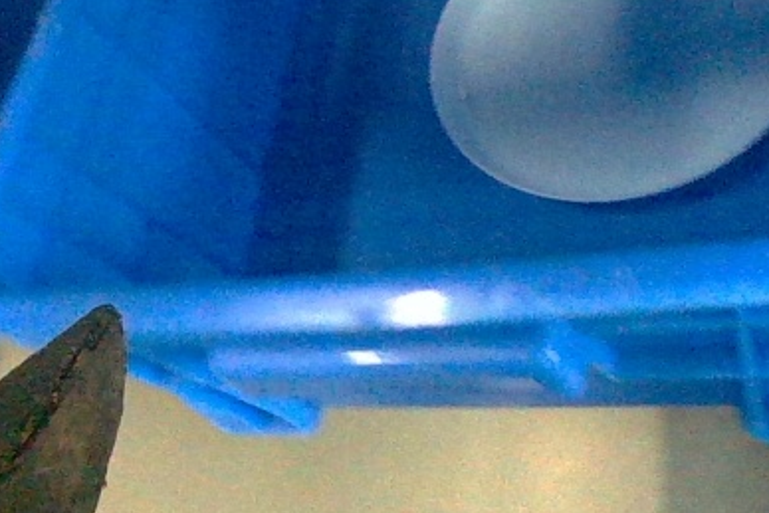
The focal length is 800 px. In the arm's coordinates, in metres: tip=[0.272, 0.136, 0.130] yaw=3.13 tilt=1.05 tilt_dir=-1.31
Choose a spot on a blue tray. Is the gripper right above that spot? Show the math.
Blue tray: pixel (220, 159)
Spot straight below the gripper: (685, 486)
Offset right in the image ≈ -0.215 m
Offset up in the image ≈ 0.169 m
Image right, in the arm's axes = (cos(yaw), sin(yaw)) = (cos(3.13), sin(3.13)) = (-1.000, 0.012)
Image up, in the arm's axes = (-sin(yaw), cos(yaw)) = (-0.012, -1.000)
Move = offset right × image right + offset up × image up = -0.215 × (-1.000, 0.012) + 0.169 × (-0.012, -1.000) = (0.213, -0.172) m
New position = tip + move = (0.272, 0.136) + (0.213, -0.172) = (0.485, -0.036) m
Distance to move = √(0.213² + (-0.172)²) = 0.274 m
Lined up (within 0.02 m)? 0.274 ≥ 0.02, so no
